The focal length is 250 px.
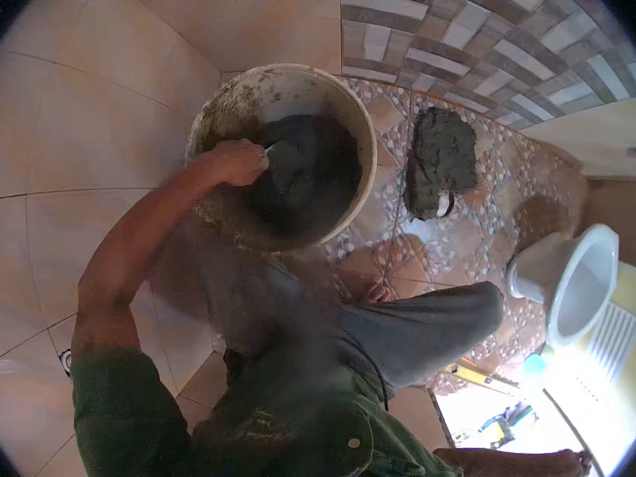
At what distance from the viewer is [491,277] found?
62.5 centimetres

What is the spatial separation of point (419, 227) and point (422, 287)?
17.5 centimetres

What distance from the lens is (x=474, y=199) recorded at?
0.599 metres

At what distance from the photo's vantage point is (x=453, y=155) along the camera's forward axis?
560mm

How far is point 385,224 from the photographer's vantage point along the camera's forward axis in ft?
2.123

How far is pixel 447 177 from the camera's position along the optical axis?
1.880 ft

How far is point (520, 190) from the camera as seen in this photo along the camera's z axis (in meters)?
0.577

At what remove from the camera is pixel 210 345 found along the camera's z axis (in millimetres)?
741

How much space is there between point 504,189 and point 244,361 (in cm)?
83.0

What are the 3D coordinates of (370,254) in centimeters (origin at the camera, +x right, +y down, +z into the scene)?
(14.3, 4.4, 65.9)

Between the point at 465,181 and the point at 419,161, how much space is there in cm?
15.6

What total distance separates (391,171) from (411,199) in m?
0.092

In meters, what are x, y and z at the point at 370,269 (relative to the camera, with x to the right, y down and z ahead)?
(0.145, 0.086, 0.665)

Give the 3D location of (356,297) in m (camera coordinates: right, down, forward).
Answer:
(0.110, 0.169, 0.678)

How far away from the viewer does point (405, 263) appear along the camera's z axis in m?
0.654

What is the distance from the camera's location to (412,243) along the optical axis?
0.645 meters
